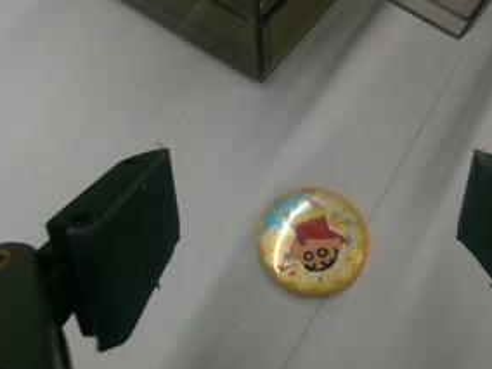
the round badge located at x=310, y=236 range from camera (inches) ... 6
